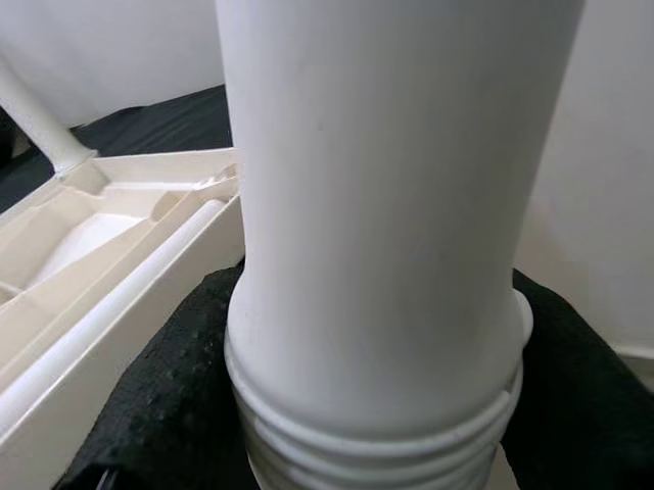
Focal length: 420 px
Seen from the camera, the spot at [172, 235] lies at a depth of 237 mm.
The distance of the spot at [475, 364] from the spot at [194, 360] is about 41 mm.
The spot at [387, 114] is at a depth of 51 mm.
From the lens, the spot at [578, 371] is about 60 mm away.
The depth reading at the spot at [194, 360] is 61 mm.
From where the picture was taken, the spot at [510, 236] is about 64 mm away.
